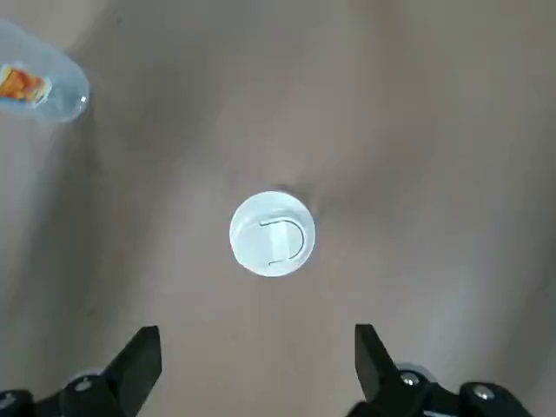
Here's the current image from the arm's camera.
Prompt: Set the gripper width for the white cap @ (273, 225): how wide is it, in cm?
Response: Something like 5.3cm.

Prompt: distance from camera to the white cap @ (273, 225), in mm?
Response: I'd say 202mm.

